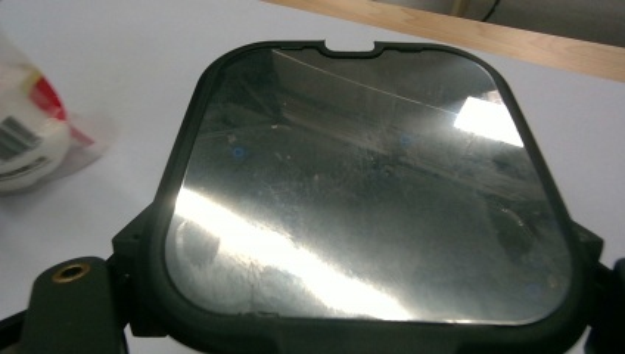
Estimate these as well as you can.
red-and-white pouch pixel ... (30, 133)
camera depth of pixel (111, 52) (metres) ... 0.310
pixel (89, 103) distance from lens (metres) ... 0.268
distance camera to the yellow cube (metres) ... Yellow cube not visible
